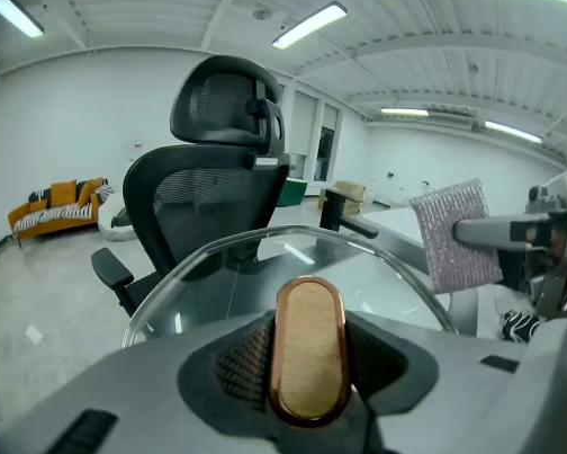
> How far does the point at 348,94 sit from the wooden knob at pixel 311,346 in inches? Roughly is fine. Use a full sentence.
The actual distance between the wooden knob at pixel 311,346 and the point at 348,94 is close to 193 inches.
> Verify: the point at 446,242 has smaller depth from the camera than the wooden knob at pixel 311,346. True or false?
false
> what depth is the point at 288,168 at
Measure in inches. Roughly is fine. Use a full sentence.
From the look of it, the point at 288,168 is 23 inches from the camera.
